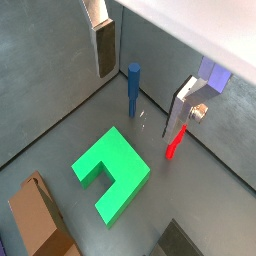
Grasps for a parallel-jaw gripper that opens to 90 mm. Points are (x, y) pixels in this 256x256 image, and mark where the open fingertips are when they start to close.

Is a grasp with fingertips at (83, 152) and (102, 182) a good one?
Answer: Yes

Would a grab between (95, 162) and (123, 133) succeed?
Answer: No

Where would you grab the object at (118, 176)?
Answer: [[104, 184], [130, 143]]

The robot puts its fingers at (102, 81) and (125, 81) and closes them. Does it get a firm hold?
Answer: No

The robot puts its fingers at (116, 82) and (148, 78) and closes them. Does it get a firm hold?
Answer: Yes

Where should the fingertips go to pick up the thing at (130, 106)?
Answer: [[122, 83], [144, 85]]

